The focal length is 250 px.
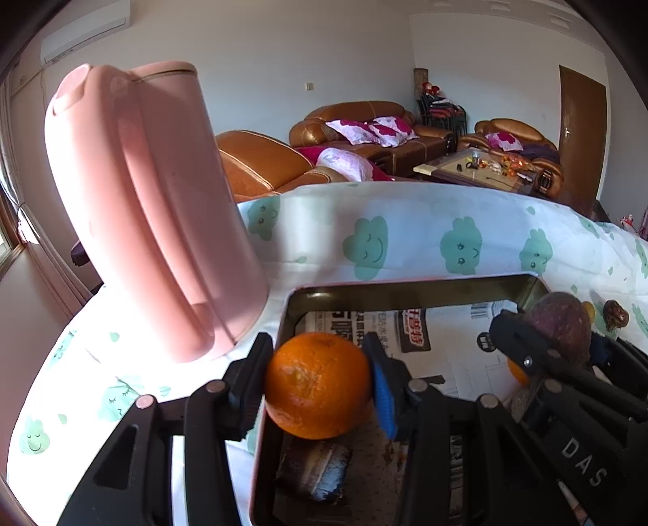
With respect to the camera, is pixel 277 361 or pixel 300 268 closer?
pixel 277 361

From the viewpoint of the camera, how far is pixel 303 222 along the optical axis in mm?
255

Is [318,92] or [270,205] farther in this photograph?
[318,92]

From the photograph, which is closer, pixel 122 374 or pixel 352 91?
pixel 122 374

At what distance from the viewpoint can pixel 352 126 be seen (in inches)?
78.50

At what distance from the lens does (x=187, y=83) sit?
105 millimetres

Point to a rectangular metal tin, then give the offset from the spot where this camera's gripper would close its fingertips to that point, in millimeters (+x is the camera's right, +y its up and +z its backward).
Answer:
(405,285), offset (61, 29, -31)

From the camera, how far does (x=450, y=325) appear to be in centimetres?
17.2

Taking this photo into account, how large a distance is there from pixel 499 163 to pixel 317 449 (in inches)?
88.19

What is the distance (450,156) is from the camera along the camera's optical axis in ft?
5.383

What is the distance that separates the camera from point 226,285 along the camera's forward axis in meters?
0.176

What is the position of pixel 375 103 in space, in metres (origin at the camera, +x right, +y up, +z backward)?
(0.735, 2.192, -2.509)

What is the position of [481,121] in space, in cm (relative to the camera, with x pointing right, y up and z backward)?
(250.5, 236.9, -258.1)

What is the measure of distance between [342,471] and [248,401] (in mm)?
59

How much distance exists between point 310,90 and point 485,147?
230.0 cm

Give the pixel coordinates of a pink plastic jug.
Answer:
(150, 211)

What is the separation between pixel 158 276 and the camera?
82mm

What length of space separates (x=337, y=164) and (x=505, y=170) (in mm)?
1371

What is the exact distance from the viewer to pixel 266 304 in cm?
22.7
